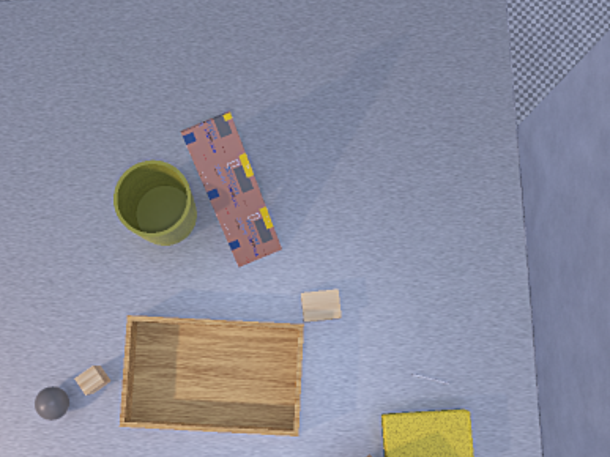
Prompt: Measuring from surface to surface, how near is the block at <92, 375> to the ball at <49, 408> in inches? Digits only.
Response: 0.9

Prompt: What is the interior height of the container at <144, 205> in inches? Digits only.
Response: 3.6

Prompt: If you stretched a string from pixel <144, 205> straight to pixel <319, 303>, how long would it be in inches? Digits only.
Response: 10.4

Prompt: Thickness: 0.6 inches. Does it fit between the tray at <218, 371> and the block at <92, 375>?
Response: yes

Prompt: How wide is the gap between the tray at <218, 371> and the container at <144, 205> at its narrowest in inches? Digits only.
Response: 3.7

